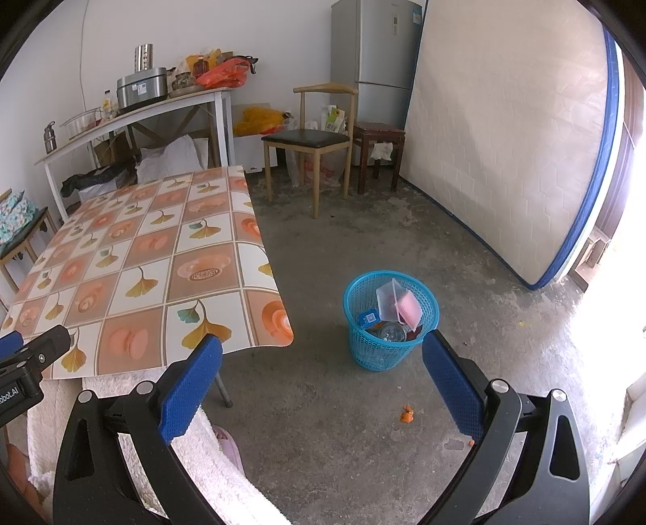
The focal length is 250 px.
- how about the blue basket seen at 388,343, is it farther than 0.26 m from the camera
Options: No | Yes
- Yes
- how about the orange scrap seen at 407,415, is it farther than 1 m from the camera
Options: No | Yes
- No
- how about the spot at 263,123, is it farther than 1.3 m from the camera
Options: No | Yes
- Yes
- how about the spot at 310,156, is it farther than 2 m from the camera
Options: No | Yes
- No
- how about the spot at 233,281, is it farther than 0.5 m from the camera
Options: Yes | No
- No
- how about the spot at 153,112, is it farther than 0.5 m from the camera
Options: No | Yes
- Yes
